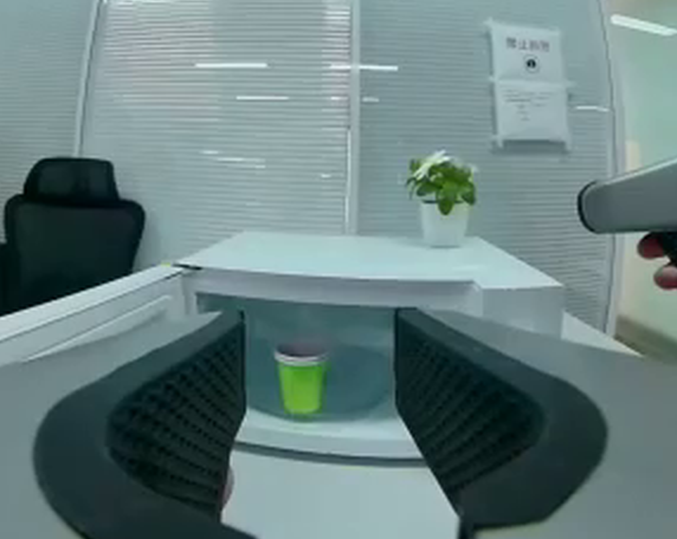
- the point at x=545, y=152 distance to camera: 1.291 m.
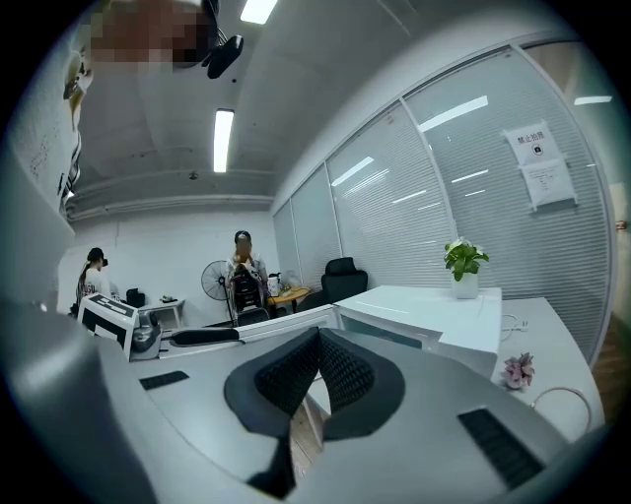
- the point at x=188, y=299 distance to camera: 2.743 m.
